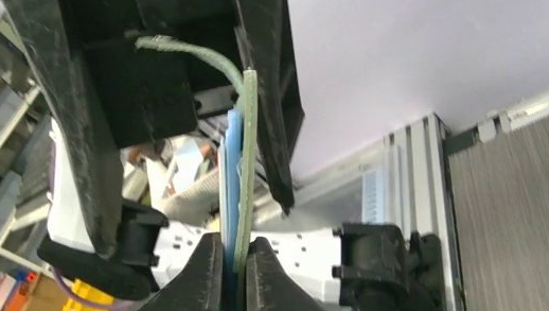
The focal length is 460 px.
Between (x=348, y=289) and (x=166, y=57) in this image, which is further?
(x=348, y=289)

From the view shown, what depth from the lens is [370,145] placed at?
0.784 metres

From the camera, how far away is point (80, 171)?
151mm

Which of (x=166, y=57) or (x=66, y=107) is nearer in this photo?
(x=66, y=107)

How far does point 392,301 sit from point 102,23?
0.381m

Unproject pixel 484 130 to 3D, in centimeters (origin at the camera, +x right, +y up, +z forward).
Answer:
(28.6, 3.4, 64.8)

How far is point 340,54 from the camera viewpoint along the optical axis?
2.183 feet

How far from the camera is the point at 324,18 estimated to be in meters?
0.627

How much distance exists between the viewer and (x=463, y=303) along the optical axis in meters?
0.509

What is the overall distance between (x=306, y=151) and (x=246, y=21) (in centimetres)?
66.2

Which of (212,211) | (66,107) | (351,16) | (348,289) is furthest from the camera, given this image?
(212,211)

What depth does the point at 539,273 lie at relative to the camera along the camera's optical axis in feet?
1.526

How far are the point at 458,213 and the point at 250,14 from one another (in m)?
0.492

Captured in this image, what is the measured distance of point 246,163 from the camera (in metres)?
0.124

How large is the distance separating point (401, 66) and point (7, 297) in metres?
3.576

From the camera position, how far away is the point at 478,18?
0.600 meters

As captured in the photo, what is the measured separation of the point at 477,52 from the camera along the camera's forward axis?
636 mm

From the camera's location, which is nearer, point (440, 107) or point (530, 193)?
point (530, 193)

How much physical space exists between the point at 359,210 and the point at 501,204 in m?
0.217

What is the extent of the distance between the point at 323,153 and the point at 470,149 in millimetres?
260

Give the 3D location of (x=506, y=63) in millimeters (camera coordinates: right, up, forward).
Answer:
(308, 122, 640)

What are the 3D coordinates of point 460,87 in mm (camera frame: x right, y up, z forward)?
(264, 96, 680)

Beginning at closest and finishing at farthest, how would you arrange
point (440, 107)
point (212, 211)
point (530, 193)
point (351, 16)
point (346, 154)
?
point (530, 193) < point (351, 16) < point (440, 107) < point (346, 154) < point (212, 211)
